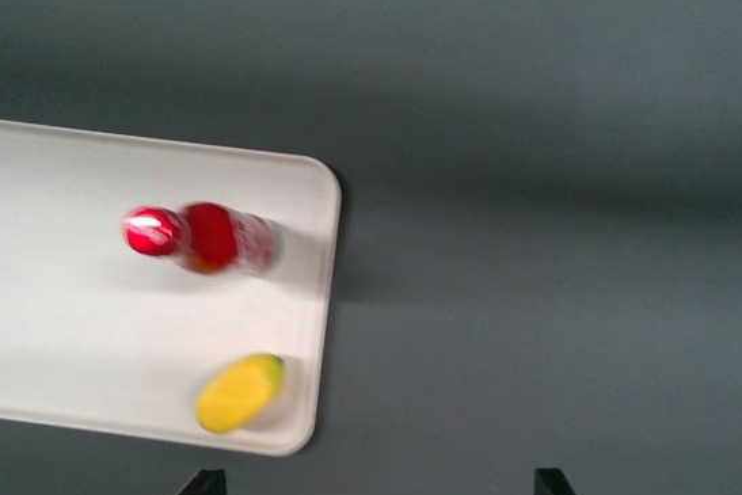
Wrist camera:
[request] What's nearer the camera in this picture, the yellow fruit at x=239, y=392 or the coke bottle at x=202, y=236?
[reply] the coke bottle
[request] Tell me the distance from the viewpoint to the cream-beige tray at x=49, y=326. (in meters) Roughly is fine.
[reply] about 0.47 m
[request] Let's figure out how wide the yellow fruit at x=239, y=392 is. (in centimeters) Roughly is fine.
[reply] about 5 cm
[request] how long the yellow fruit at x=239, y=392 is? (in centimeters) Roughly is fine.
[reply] about 8 cm
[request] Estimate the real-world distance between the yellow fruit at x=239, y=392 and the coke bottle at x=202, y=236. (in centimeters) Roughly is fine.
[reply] about 16 cm
